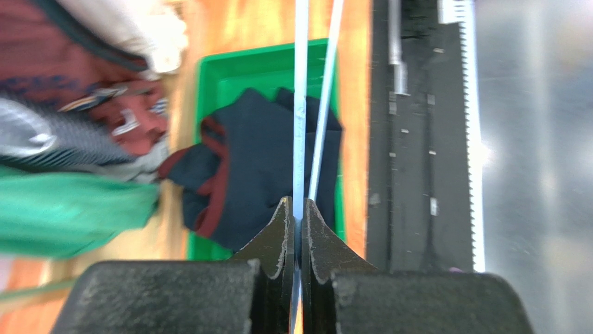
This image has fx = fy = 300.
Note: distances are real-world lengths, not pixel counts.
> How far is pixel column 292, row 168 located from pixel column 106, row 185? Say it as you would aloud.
Twenty-two centimetres
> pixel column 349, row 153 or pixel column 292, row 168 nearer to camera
Pixel column 292, row 168
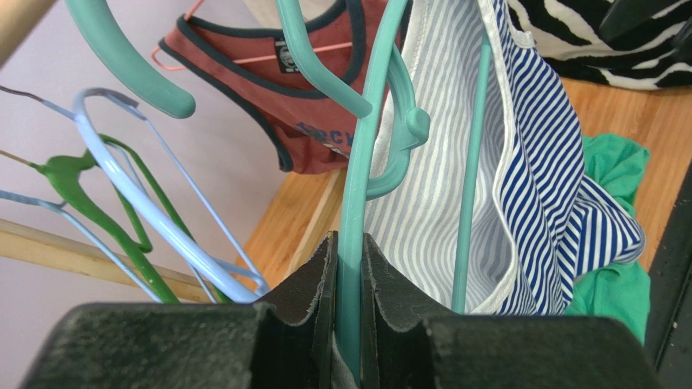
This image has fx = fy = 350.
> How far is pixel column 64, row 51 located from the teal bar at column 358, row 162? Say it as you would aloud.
Fifty-eight centimetres
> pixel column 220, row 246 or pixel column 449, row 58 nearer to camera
Pixel column 449, row 58
